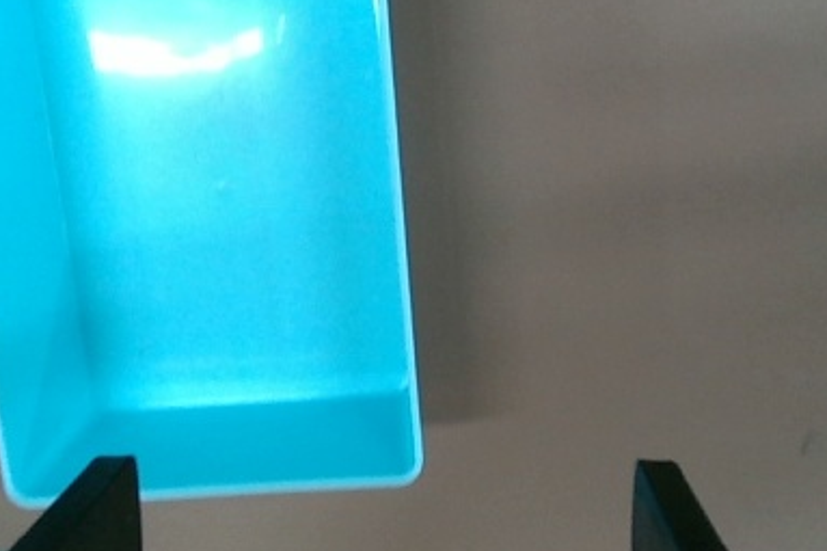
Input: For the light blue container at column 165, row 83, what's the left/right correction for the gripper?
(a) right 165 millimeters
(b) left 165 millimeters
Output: b
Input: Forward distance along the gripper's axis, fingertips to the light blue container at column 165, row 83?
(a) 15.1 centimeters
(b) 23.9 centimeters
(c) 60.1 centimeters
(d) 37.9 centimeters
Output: d
